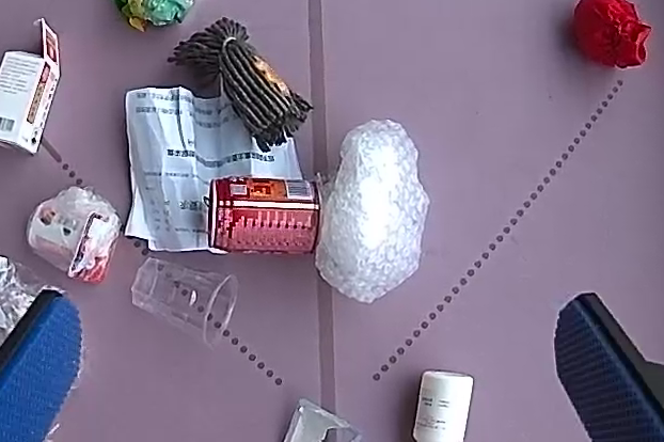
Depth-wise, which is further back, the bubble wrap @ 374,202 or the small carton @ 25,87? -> small carton
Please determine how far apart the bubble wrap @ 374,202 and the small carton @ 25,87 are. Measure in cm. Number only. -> 35.3
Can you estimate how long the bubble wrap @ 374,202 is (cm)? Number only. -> 15.0
